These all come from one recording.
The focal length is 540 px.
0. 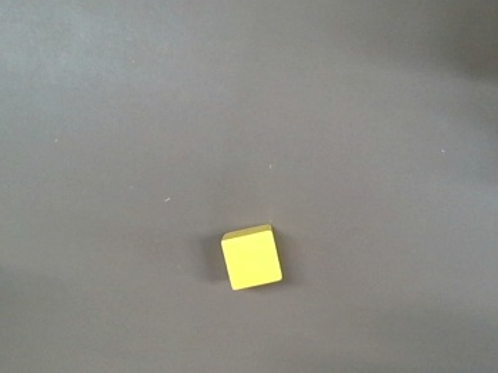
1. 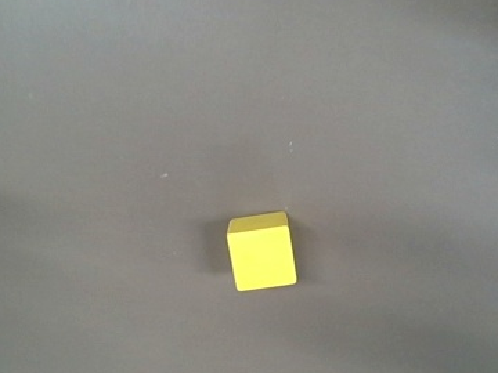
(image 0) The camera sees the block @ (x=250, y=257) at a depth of 51 centimetres.
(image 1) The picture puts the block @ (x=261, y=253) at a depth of 43 centimetres.
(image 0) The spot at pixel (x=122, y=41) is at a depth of 54 centimetres.
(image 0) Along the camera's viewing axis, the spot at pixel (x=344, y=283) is 55 centimetres out.
